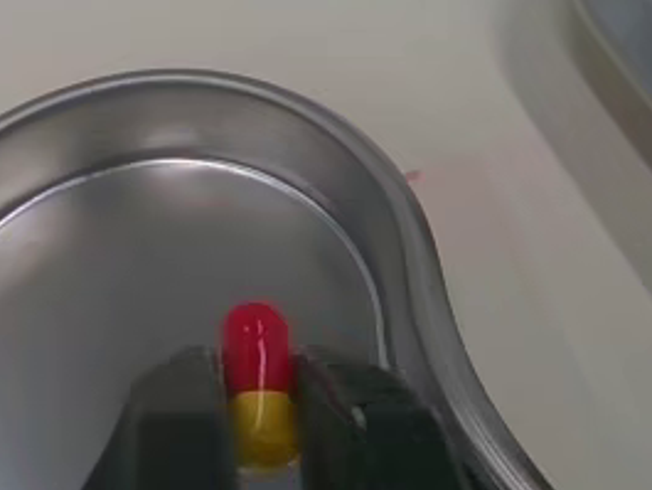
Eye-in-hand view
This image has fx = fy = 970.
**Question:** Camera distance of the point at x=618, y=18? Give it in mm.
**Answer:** 209 mm.

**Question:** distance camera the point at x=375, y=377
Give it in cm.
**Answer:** 8.9 cm.

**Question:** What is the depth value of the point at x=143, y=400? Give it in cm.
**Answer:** 8.3 cm.

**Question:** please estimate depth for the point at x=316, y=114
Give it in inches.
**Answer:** 7.6 in.

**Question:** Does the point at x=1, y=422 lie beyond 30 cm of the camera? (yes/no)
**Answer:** No.

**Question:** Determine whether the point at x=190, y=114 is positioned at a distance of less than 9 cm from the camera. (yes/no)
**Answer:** No.

